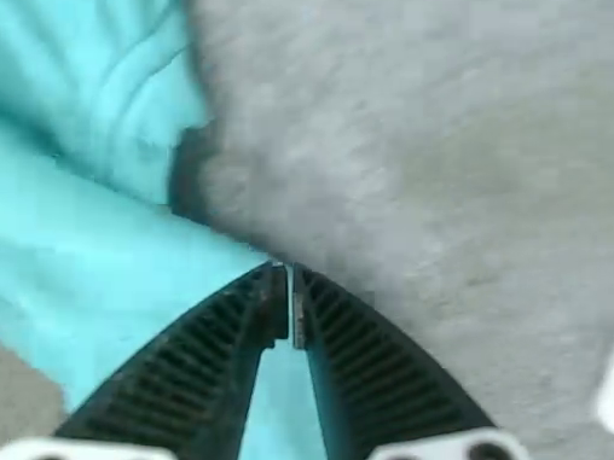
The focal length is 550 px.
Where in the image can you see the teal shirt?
(50,226)

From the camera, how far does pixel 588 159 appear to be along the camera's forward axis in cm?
14.6

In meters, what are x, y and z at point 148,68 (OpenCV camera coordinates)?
(-0.040, -0.041, 0.139)

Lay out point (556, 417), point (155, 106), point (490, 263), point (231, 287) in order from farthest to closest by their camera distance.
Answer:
point (556, 417) > point (490, 263) > point (155, 106) > point (231, 287)

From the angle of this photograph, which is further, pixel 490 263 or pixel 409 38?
pixel 490 263

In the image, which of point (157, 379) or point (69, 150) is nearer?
point (157, 379)

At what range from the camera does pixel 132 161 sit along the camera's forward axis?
14.8cm

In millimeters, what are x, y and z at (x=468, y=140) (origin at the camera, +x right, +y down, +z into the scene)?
(43, -24, 146)

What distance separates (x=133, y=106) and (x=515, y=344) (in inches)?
5.45

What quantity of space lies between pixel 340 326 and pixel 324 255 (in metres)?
0.059

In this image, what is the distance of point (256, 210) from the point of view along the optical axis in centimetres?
16.3

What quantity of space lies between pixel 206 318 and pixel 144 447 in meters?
0.033

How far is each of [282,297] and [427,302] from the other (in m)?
0.067

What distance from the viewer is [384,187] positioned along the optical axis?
0.155 metres

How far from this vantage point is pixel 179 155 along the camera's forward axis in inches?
6.10

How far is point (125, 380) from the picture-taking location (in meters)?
0.094

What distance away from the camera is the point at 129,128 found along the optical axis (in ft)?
0.469

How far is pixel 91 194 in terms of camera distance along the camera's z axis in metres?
0.148
